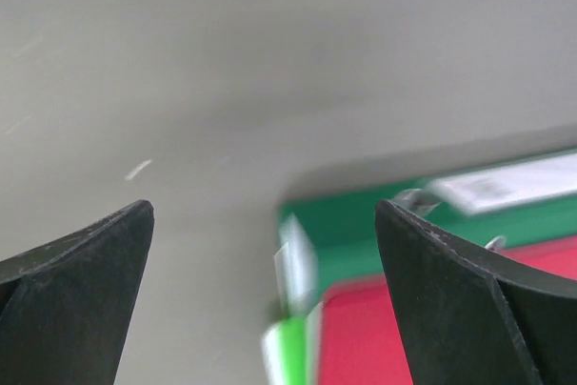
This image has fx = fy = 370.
**Question:** You're trying to reach the green binder seen at <523, 199>. Move left or right? Format: JSON
**Answer:** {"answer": "right"}

**Question:** Which side of the fingers is the red binder seen at <360, 346> on, and how far over? Answer in centimeters. Format: JSON Count right as positive.
**Answer:** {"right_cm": 5.8}

**Question:** how far in front of the tool tip is the green binder seen at <523, 199>, along the approach
Answer in centimeters. Format: JSON
**Answer:** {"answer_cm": 4.7}

